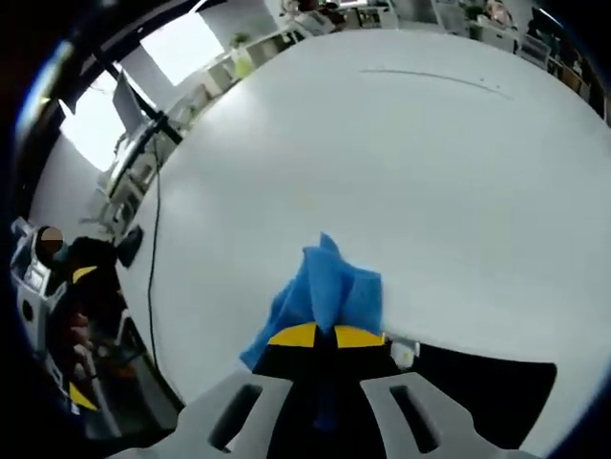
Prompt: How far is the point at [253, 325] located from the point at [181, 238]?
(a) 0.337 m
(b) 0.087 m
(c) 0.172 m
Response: (c)

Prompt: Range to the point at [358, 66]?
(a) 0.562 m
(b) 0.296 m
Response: (b)

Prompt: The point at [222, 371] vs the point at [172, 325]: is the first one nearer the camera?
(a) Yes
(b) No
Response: (a)

